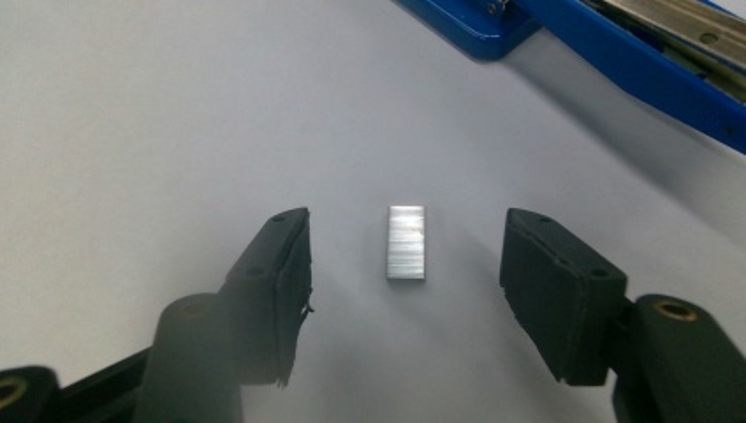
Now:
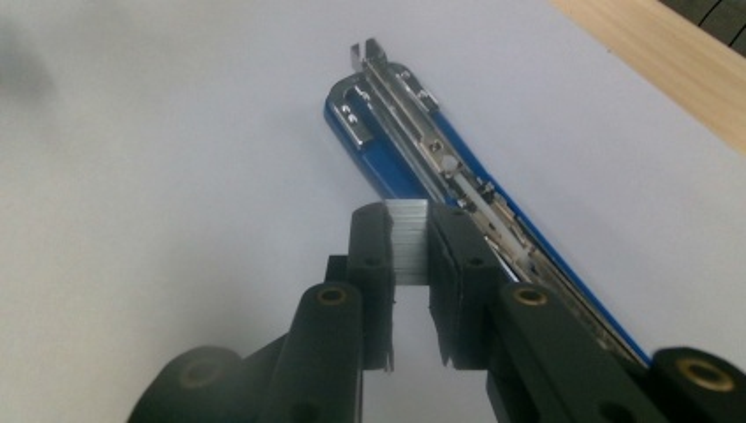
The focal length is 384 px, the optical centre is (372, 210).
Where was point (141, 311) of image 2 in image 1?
[131, 163]
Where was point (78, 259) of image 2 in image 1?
[54, 128]
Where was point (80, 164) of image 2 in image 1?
[36, 35]
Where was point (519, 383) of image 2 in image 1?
on the gripper
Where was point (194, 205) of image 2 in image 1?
[169, 48]
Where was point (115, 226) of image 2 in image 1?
[87, 87]
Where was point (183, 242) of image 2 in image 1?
[164, 87]
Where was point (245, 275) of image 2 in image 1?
[239, 105]
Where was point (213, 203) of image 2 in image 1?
[190, 41]
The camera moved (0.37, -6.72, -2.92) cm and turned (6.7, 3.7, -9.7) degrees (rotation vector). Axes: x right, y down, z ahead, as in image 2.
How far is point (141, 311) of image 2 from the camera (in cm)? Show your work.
In image 1: (131, 163)
Lens distortion: small
Corrected for the turn = (131, 163) rotated by (-6.7, -3.7, 9.7) degrees = (107, 164)
Shift in y = 164 - 311 = -147 px
Pixels from centre = 164 - 210 = -46 px
Depth = (focal length × move down - pixels from centre × move ahead) / shift = (384 × (-6.72) - (-46) × (-2.92)) / (-147) = (-2580.48 - 134.32) / (-147) = -2714.8 / (-147) = 18.5 cm
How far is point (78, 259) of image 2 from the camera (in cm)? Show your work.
In image 1: (54, 128)
Lens distortion: small
Corrected for the turn = (54, 128) rotated by (-6.7, -3.7, 9.7) degrees = (35, 115)
Shift in y = 115 - 259 = -144 px
Pixels from centre = 115 - 210 = -95 px
Depth = (focal length × move down - pixels from centre × move ahead) / shift = (384 × (-6.72) - (-95) × (-2.92)) / (-144) = (-2580.48 - 277.4) / (-144) = -2857.88 / (-144) = 19.8 cm
